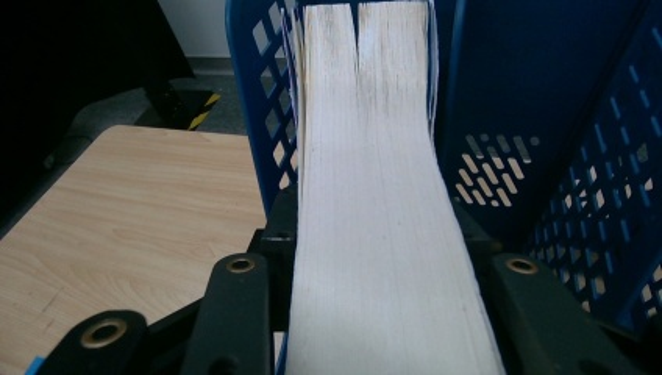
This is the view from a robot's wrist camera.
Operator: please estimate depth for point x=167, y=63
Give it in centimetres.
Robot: around 142.1 centimetres
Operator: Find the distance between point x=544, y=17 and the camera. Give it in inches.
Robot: around 6.7 inches
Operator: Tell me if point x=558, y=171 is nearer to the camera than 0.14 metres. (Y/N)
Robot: N
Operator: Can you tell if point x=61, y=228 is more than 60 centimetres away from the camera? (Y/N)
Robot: N
